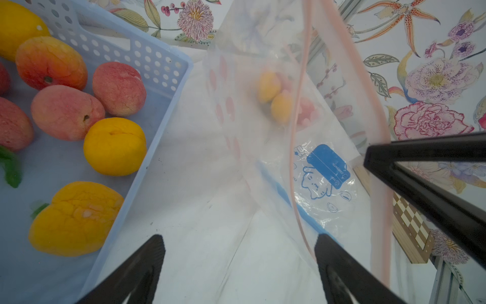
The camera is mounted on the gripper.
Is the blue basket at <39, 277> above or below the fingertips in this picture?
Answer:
below
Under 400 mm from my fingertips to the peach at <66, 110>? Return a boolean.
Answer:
true
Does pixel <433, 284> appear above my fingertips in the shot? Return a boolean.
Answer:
false
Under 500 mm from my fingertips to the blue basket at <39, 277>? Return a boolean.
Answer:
true
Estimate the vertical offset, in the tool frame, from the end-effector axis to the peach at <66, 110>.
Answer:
up: 40 mm
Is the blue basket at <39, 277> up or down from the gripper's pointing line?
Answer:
down
